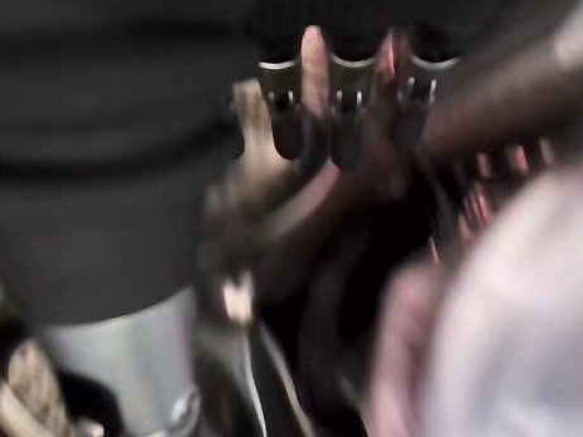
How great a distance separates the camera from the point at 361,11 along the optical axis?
0.066 m

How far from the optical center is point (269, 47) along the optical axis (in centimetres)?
7.1

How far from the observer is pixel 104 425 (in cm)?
10.9

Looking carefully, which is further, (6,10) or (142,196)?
(142,196)

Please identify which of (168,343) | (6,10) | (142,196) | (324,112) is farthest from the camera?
(324,112)

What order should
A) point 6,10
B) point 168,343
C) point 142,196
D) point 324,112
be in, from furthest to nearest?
point 324,112 → point 168,343 → point 142,196 → point 6,10

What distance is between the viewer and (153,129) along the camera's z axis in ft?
0.215

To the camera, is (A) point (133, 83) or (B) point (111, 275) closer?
(A) point (133, 83)

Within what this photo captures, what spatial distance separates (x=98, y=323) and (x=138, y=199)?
39 mm

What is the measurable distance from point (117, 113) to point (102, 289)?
0.044m

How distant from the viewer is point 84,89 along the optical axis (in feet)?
0.187

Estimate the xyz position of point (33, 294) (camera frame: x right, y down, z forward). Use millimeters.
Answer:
(-56, 17, 86)

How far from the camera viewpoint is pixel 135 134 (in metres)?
0.065

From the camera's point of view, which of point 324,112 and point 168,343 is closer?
point 168,343

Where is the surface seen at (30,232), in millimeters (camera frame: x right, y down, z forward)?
(-48, 3, 74)

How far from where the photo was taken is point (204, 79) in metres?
0.062

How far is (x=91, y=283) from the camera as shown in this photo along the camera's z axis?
0.279ft

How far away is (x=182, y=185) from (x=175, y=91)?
1.8cm

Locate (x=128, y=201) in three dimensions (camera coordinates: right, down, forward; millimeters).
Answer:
(-30, -3, 73)

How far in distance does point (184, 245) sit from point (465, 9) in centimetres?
6.8

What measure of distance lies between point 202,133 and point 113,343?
60 mm

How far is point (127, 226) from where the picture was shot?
0.252 ft
